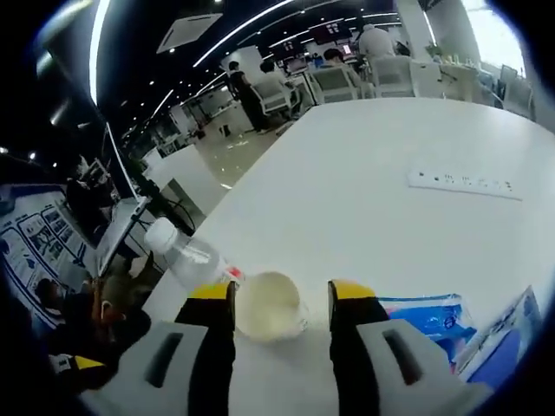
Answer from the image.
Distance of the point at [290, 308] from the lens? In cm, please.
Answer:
~14.4 cm
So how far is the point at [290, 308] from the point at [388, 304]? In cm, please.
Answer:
~12.2 cm
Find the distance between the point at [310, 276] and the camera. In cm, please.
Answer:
~24.0 cm
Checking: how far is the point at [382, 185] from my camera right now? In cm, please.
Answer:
~30.0 cm
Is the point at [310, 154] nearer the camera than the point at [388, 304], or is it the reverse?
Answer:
the point at [388, 304]
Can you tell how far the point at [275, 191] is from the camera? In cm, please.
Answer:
~42.2 cm
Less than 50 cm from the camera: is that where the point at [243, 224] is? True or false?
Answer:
true
